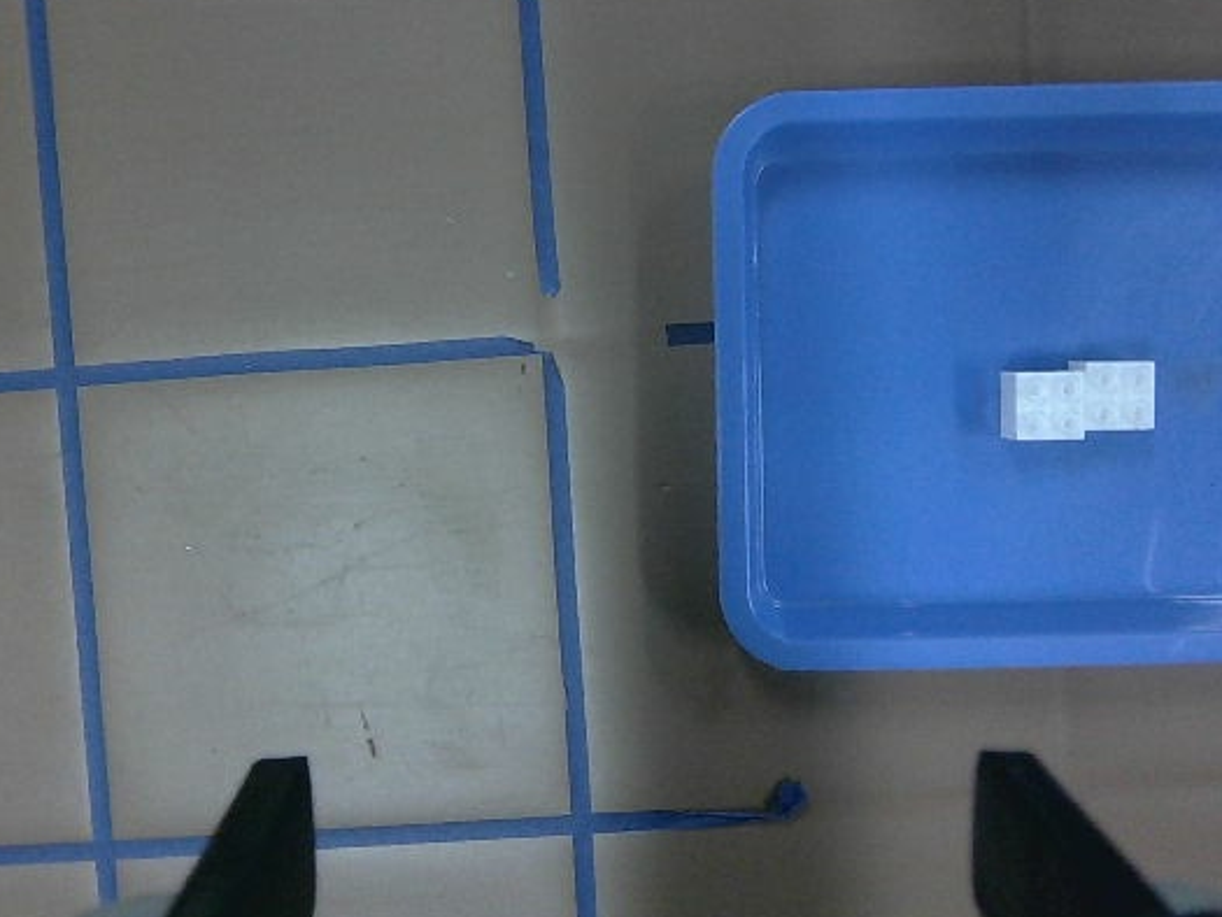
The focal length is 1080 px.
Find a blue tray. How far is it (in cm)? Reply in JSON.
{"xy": [918, 245], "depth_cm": 52.2}
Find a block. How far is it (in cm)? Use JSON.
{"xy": [1041, 399], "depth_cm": 50.3}
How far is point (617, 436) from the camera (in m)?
0.529
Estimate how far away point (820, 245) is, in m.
0.522
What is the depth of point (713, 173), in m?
0.491
